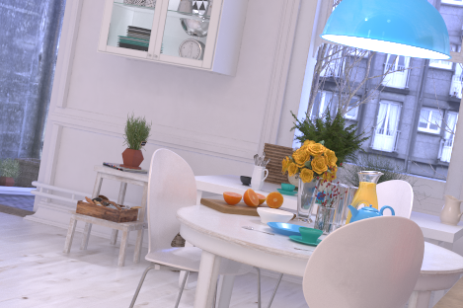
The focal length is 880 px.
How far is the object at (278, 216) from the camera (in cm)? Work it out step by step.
Edges: (258, 215), (294, 215)
Real size ≈ 14.1 cm
Size in pixels = 294 - 258 = 36 px
Distance from the camera = focal length × real size / size in pixels = 880 × 14.1 / 36 = 344.7 cm
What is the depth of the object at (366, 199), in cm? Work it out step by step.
Edges: (363, 170), (366, 218)
Real size ≈ 19.3 cm
Size in pixels = √((366 - 363)² + (218 - 170)²) = 48 px
Distance from the camera = focal length × real size / size in pixels = 880 × 19.3 / 48 = 353.8 cm
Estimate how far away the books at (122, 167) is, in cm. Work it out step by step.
Edges: (102, 163), (146, 172)
Real size ≈ 28.2 cm
Size in pixels = √((146 - 102)² + (172 - 163)²) = 45 px
Distance from the camera = focal length × real size / size in pixels = 880 × 28.2 / 45 = 551.5 cm
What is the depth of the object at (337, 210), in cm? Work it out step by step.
Edges: (342, 183), (330, 232)
Real size ≈ 20.9 cm
Size in pixels = √((342 - 330)² + (232 - 183)²) = 50 px
Distance from the camera = focal length × real size / size in pixels = 880 × 20.9 / 50 = 367.8 cm
